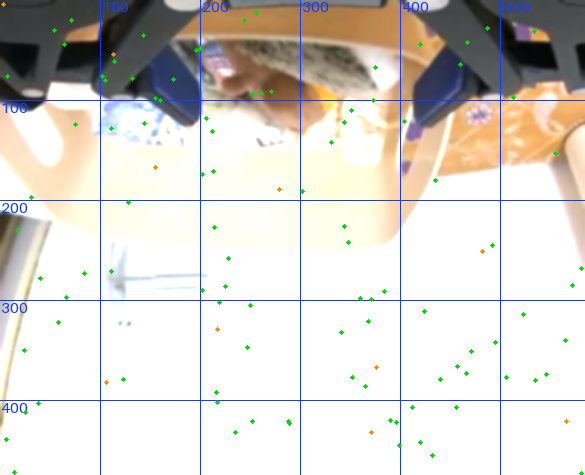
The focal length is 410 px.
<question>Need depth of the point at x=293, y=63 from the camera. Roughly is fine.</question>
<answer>~19 cm</answer>
